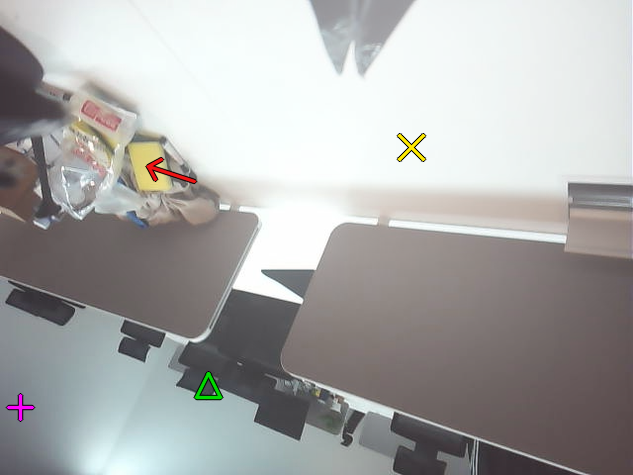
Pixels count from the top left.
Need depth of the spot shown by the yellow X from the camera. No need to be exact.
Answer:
Approximately 666 mm.
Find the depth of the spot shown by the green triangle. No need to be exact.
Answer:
Approximately 3288 mm.
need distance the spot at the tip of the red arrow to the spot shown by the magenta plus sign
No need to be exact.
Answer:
Approximately 4423 mm.
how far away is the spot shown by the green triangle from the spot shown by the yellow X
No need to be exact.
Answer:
Approximately 3024 mm.
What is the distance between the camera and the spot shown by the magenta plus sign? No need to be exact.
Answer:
Approximately 4242 mm.
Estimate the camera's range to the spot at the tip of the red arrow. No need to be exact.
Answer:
Approximately 953 mm.
